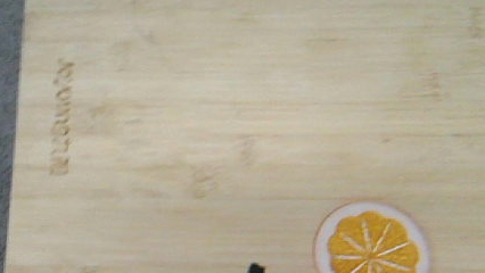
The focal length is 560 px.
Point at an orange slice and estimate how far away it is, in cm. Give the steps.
Pixel: (371, 251)
Edges: (315, 256), (428, 256)
Apparent span = 428 − 315 = 113 px
True span ≈ 5.8 cm
Distance = focal length × true span / apparent span = 560 × 5.8 / 113 = 28.7 cm
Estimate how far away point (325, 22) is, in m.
0.321
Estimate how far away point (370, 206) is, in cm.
29.5
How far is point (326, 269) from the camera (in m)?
0.289
